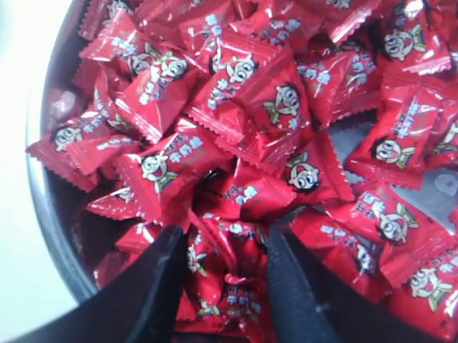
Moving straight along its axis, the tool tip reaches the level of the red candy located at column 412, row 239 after 6 millimetres.
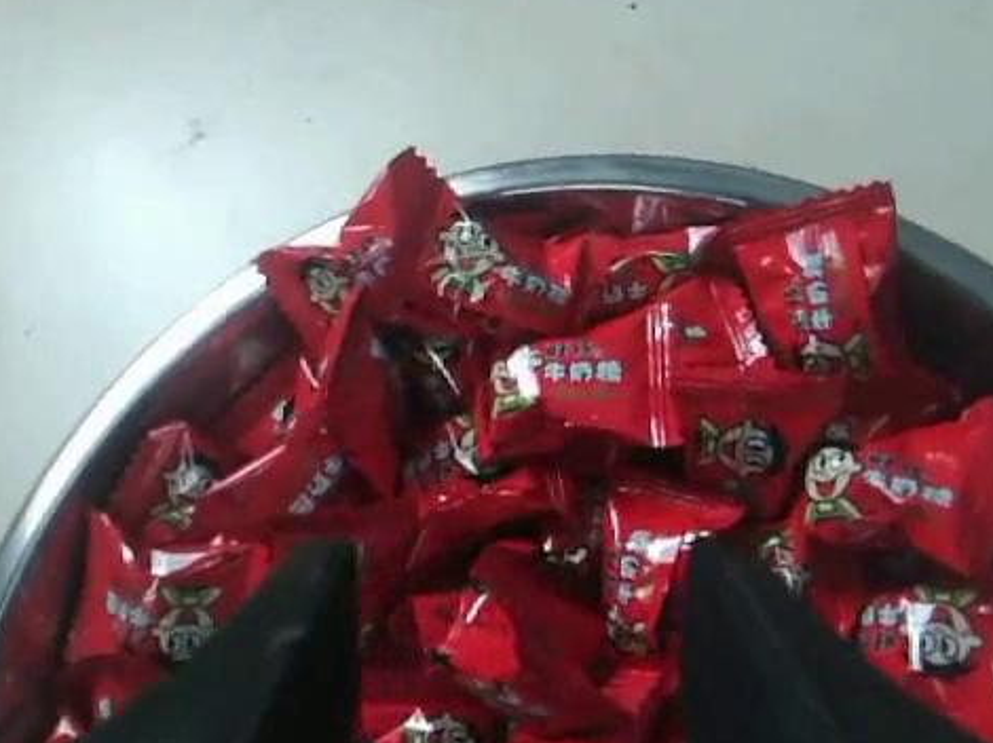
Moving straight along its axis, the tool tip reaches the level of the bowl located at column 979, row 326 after 70 millimetres.
